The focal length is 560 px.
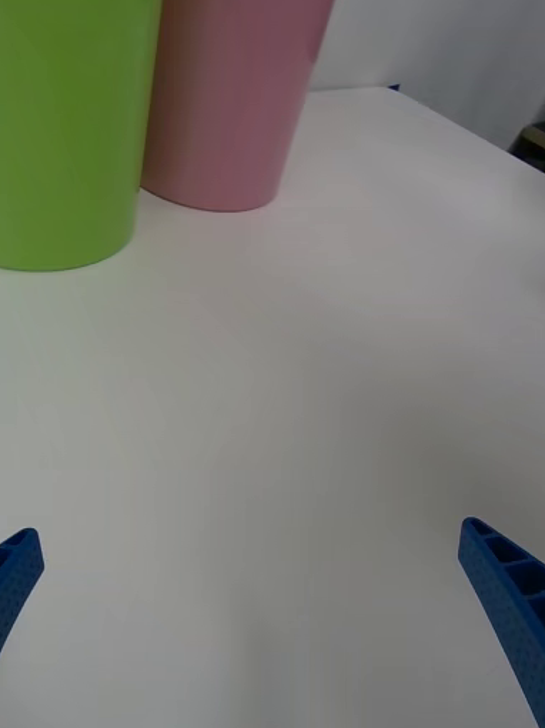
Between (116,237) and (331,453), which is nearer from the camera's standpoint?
(331,453)

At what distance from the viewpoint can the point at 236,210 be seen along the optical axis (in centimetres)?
48.7

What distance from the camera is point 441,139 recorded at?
2.565 ft

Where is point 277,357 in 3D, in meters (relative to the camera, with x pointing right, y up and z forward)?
(0.003, 0.004, 0.362)

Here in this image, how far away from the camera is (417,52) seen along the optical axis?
876mm

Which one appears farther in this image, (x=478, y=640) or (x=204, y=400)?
(x=204, y=400)

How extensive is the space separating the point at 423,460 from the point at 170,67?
12.67 inches

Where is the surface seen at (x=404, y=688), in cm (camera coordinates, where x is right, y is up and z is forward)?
(5.4, -13.2, 22.4)

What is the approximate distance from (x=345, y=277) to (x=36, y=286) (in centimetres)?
23.4

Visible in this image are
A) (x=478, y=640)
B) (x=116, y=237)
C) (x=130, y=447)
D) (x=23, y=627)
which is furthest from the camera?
(x=116, y=237)

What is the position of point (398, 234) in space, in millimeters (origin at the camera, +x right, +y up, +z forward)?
(119, 122, 538)

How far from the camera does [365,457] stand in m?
0.313

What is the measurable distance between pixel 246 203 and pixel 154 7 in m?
0.187

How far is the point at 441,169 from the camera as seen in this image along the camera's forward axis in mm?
695

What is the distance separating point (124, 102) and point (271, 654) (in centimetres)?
30.3

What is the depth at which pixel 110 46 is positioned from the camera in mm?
296

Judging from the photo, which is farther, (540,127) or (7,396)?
(540,127)

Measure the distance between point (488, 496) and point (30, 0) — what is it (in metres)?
0.341

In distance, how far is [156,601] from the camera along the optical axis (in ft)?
0.741

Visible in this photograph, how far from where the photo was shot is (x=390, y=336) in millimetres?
409

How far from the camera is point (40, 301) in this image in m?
0.352

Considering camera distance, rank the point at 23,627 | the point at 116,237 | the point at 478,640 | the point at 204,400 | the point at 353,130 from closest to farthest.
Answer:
the point at 23,627
the point at 478,640
the point at 204,400
the point at 116,237
the point at 353,130

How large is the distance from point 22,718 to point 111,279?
0.270m
